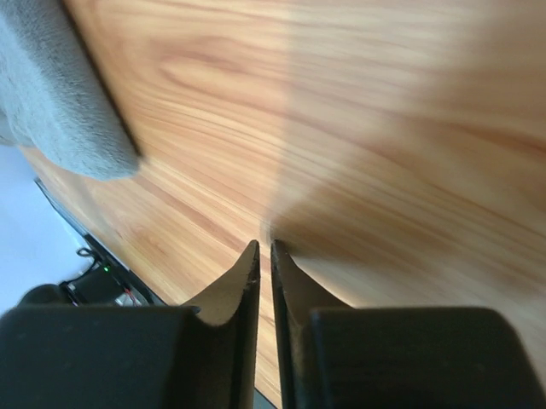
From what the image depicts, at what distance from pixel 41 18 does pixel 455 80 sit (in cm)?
17.3

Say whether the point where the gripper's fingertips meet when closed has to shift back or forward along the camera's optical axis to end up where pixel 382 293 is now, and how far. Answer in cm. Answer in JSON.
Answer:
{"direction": "back", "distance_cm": 3.3}

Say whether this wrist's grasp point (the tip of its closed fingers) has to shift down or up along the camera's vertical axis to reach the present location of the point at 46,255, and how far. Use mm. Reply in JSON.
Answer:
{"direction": "down", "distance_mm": 103}

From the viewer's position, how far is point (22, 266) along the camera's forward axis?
740 millimetres

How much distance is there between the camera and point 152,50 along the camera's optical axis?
0.413 ft

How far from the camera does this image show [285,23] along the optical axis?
0.264 feet

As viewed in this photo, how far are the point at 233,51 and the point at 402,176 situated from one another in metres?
0.060

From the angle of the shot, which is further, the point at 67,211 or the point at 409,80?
the point at 67,211

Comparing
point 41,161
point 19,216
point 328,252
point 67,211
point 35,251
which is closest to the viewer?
point 328,252

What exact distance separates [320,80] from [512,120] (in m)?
0.042

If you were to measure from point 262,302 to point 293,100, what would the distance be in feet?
0.459

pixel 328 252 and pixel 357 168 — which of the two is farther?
pixel 328 252

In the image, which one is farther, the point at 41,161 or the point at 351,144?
the point at 41,161

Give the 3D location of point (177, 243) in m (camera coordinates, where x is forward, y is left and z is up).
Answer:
(0.252, 0.070, -0.031)

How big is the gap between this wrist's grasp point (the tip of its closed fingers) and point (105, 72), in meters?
0.120

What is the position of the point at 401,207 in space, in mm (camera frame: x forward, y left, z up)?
(89, -36, -1)

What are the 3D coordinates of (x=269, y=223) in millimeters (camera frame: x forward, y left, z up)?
(141, 0, -9)

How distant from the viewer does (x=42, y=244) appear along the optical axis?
2.471 ft

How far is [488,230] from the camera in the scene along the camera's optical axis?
0.076m

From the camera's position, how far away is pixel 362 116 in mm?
81

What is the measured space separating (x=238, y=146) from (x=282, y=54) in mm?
44

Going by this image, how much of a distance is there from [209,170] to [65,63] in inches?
3.56

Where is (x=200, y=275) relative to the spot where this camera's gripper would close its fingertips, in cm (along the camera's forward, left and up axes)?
(10.9, 5.2, -3.7)

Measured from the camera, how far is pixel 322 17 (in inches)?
2.88

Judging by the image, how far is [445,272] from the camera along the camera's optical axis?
91 millimetres

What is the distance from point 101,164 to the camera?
0.185m

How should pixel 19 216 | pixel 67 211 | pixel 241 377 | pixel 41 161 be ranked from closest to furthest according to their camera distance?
pixel 241 377
pixel 41 161
pixel 67 211
pixel 19 216
